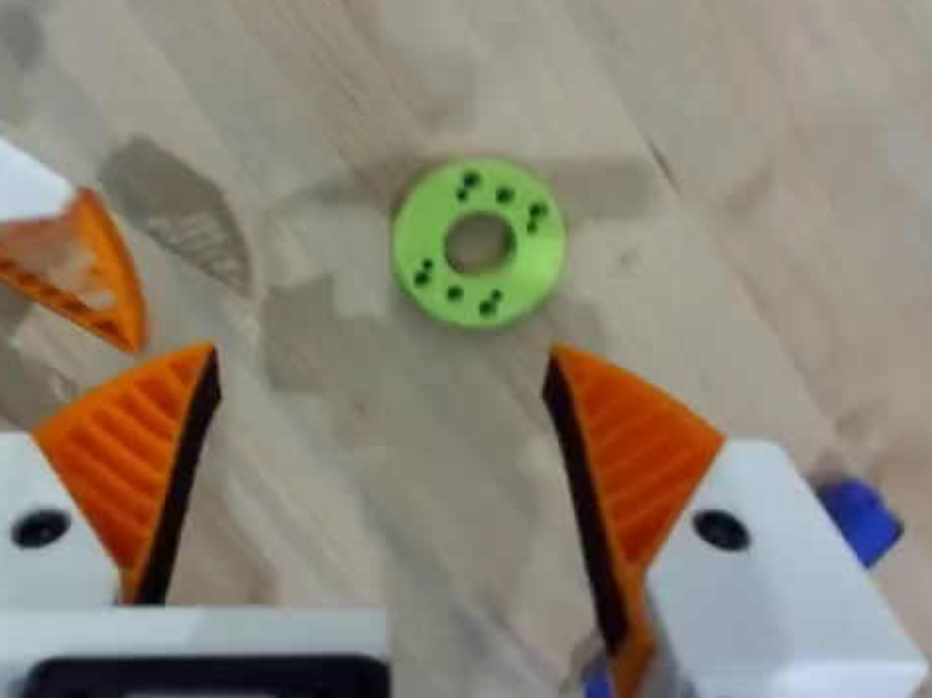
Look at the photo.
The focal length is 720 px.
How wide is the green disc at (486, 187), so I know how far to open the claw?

Approximately 0.087 m.

